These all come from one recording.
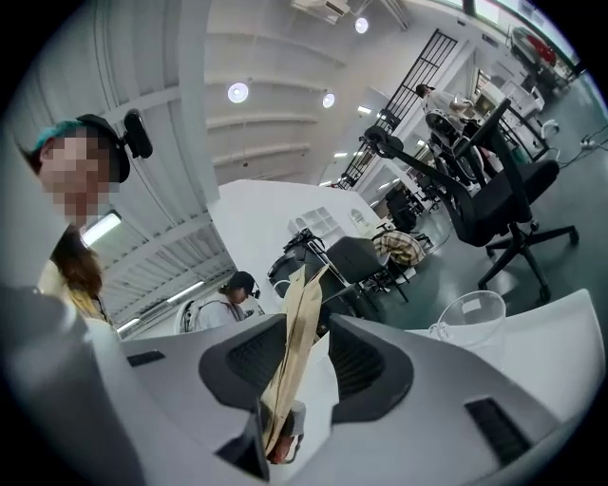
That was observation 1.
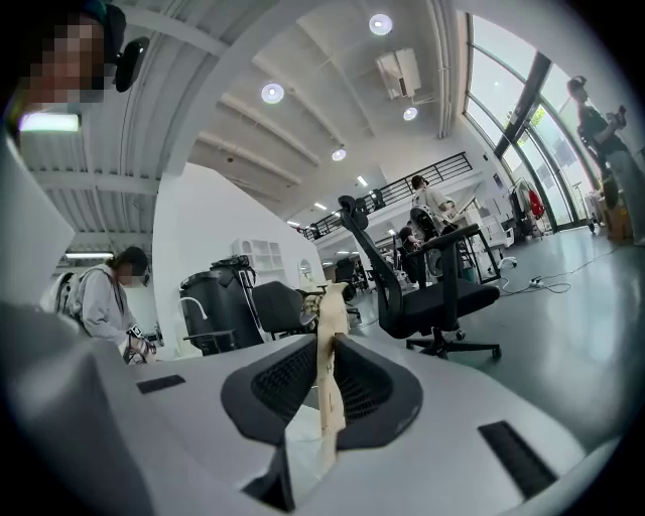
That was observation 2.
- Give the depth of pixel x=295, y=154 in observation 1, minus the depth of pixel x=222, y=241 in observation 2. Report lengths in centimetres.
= 387
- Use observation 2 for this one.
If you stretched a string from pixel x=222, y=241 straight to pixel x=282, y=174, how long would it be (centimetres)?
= 486
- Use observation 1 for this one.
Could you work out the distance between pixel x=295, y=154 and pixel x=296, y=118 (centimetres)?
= 174
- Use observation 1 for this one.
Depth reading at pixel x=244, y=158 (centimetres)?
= 487
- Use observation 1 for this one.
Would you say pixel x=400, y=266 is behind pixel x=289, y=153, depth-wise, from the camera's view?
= no
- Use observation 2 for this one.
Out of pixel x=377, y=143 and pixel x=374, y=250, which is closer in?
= pixel x=374, y=250
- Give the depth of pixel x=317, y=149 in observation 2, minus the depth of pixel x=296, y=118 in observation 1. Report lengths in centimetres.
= 84
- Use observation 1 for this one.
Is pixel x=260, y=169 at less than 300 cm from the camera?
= no
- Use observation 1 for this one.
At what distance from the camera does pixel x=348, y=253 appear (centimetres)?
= 117
